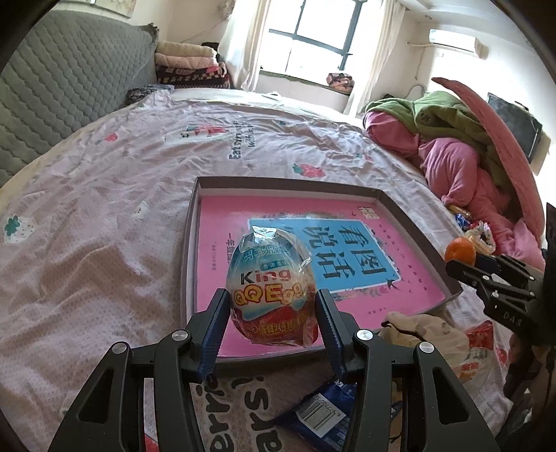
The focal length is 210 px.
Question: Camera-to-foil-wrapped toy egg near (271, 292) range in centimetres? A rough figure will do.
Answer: 10 centimetres

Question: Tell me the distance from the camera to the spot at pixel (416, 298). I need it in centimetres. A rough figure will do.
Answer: 20 centimetres

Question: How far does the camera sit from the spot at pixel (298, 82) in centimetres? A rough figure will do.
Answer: 221 centimetres

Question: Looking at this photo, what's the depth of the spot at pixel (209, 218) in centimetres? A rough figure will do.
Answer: 25 centimetres

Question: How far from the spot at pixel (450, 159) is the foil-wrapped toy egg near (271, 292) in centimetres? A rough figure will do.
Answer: 76 centimetres

